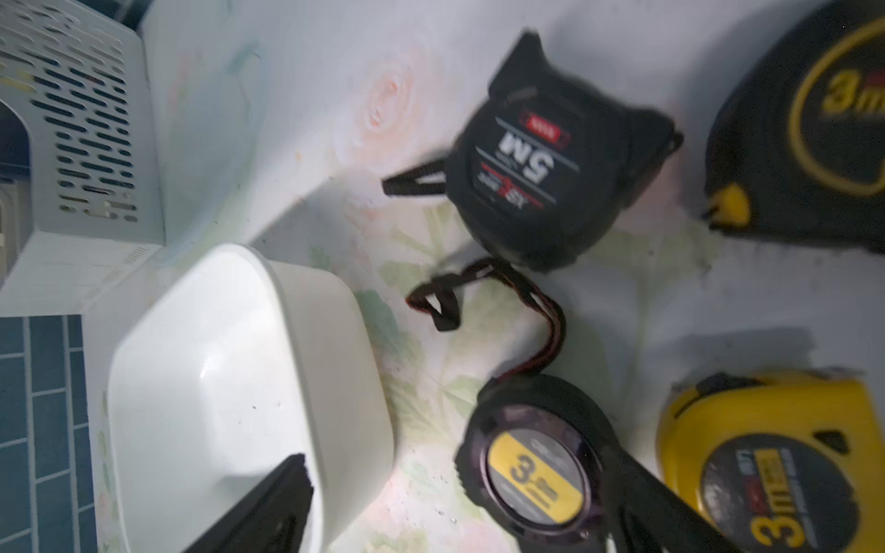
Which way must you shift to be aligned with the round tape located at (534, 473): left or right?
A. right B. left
A. right
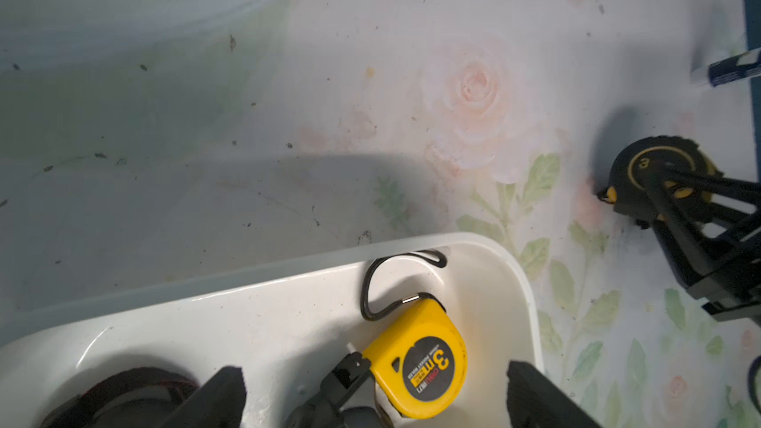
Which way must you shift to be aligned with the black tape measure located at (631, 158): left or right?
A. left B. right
B. right
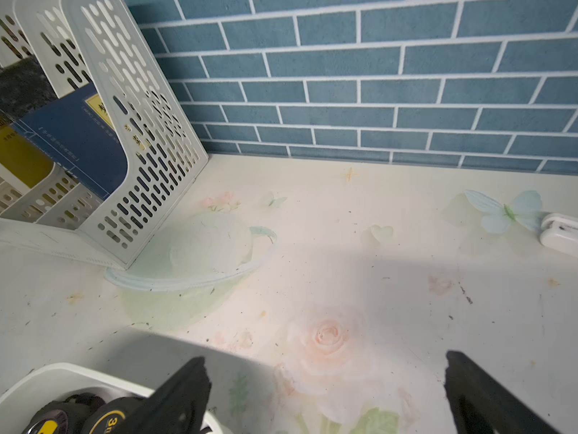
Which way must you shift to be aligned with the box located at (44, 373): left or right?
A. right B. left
B. left
